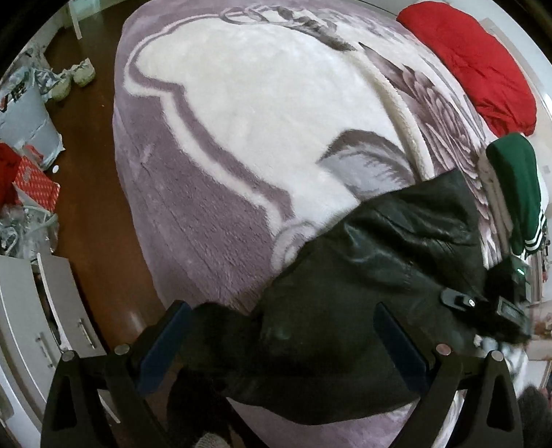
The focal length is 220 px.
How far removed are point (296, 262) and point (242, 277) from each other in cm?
5.0

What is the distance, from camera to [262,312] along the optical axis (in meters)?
0.176

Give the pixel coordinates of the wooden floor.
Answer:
(94, 222)

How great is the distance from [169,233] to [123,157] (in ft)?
0.414

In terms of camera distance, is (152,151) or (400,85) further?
(400,85)

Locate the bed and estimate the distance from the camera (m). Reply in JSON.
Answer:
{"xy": [214, 194], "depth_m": 0.196}

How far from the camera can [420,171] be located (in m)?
0.265

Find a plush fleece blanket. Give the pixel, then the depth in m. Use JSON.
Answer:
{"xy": [264, 110], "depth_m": 0.224}

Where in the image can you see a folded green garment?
[515,186]

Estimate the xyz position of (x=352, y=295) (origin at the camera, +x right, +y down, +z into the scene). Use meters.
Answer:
(0.068, 0.063, 0.182)

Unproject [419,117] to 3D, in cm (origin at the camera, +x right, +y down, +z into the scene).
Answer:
(25.8, -20.0, 30.8)

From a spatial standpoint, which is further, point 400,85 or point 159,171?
point 400,85

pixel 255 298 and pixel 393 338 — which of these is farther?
pixel 255 298

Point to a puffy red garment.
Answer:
[472, 63]

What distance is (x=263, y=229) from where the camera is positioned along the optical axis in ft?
0.641

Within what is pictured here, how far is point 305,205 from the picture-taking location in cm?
20.9

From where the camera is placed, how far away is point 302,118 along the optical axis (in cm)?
23.1

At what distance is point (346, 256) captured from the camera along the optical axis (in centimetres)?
19.9

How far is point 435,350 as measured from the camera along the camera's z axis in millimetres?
59

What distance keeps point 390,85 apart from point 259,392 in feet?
1.444

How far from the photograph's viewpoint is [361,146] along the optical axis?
24.3 centimetres

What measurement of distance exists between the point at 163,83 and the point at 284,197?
220mm
